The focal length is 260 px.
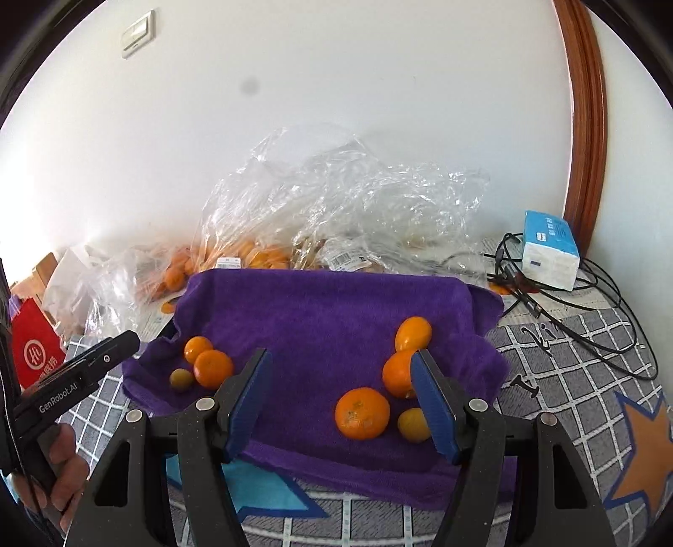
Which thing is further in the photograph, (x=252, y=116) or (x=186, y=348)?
(x=252, y=116)

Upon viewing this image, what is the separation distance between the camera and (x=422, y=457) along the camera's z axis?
0.154 meters

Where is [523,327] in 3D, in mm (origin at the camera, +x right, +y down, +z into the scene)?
(196, 44, 229)

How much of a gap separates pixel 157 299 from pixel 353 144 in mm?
406

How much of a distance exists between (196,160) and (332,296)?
1.108 feet

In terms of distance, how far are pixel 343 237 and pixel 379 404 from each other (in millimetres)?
222

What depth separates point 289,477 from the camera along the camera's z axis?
0.512 feet

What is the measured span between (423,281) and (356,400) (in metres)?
0.149

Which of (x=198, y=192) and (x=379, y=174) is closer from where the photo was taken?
(x=379, y=174)

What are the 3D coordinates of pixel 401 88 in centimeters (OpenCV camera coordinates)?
(8.7, -28.8, 28.9)

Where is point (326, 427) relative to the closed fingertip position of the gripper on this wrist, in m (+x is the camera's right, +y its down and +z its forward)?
(-0.013, 0.076, 0.056)

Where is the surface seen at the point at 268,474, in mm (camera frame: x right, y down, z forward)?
(-57, 147, 158)

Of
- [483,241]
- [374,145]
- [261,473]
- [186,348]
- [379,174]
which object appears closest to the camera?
[261,473]

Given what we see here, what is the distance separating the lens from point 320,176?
34.6cm

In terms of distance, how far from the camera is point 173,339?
25.0 centimetres

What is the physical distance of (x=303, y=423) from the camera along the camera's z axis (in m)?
0.191

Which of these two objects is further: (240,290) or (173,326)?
(240,290)

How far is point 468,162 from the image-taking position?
345mm

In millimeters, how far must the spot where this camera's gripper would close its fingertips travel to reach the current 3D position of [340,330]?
139

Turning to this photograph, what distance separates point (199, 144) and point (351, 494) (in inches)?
19.80

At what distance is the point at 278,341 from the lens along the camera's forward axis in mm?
264

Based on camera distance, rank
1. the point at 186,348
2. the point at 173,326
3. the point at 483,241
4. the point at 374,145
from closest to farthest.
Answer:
the point at 186,348, the point at 173,326, the point at 374,145, the point at 483,241

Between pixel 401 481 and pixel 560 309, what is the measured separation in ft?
0.930

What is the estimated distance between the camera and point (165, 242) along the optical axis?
0.451m

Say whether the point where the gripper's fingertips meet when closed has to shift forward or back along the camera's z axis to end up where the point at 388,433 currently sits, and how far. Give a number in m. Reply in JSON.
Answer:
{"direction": "forward", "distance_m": 0.045}

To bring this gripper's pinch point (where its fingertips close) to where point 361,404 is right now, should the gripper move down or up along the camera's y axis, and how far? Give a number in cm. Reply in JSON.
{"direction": "down", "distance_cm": 4.7}

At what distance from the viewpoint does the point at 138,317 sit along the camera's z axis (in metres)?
0.265
